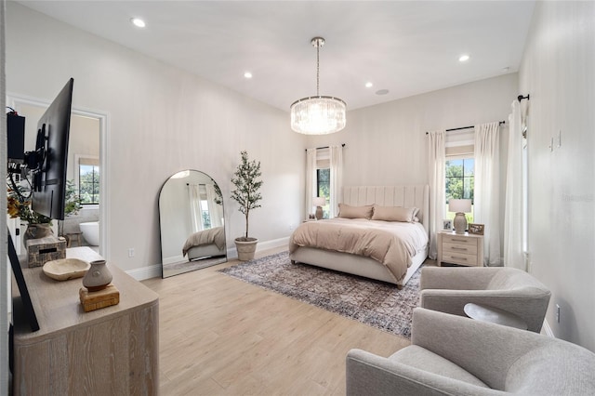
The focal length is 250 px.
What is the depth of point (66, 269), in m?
1.42
